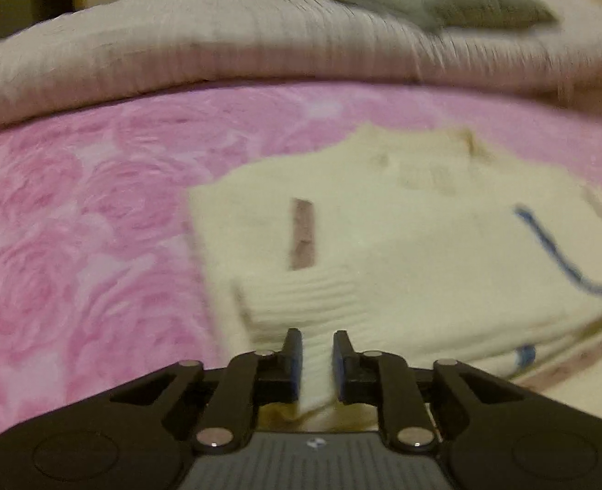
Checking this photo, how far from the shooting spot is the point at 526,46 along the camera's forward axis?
42.0 centimetres

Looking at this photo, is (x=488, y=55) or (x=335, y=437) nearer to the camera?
(x=335, y=437)

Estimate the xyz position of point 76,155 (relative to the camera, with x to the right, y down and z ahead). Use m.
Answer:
(-0.227, -0.092, 0.276)

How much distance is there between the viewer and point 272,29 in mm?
370

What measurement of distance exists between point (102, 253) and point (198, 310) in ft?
0.283

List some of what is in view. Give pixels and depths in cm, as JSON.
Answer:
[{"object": "grey pillow", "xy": [461, 5], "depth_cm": 40.7}, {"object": "folded pale ribbed quilt", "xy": [230, 40], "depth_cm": 35.9}, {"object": "pink rose-patterned blanket", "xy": [69, 237], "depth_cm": 20.8}, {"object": "cream knit sweater", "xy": [414, 257], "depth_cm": 18.6}]

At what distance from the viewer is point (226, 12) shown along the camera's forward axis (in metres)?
0.365

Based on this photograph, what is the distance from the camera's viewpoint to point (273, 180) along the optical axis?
0.800ft

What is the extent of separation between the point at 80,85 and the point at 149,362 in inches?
14.82

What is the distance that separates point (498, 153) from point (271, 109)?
0.255 metres

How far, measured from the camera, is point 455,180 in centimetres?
27.4

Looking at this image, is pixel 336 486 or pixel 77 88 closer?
pixel 336 486

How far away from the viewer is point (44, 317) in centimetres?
16.5

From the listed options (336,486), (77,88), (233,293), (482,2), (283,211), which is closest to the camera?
(336,486)

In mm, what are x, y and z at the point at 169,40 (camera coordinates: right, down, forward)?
(-165, -254, 339)

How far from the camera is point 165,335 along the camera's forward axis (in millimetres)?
169

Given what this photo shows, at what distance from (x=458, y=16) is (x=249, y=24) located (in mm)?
335

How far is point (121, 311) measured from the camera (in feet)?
0.575
